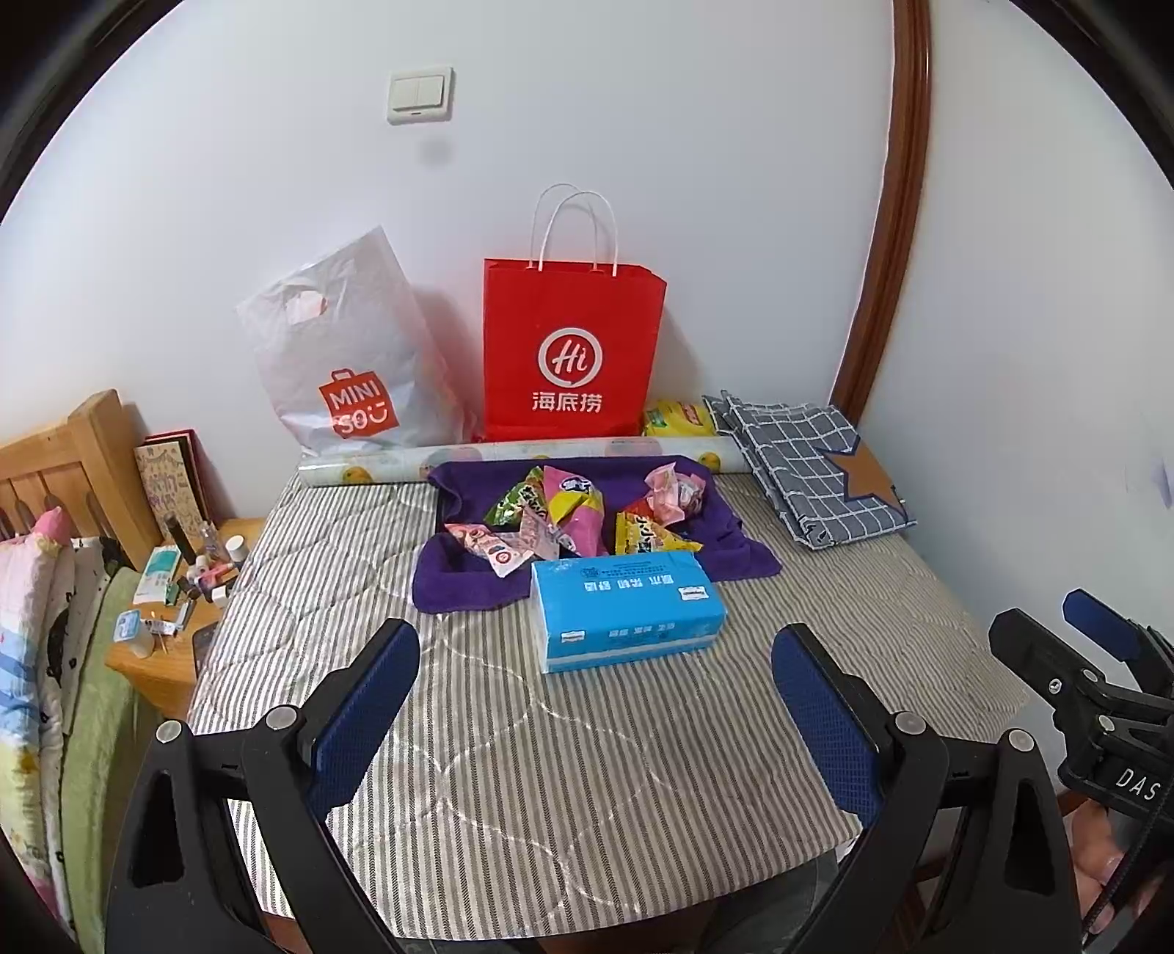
Is it accurate to tell a viewer of this photo that the yellow packet seen at (679, 418) sits on the right side of the patterned roll? -> yes
Is the x-value of the patterned roll larger than that of the yellow packet seen at (679, 418) in the image? -> no
By the rule that equal-sized things look smaller with distance, which of two equal-sized objects at these positions would seem largest, the snacks or the yellow packet seen at (679, 418)? -> the snacks
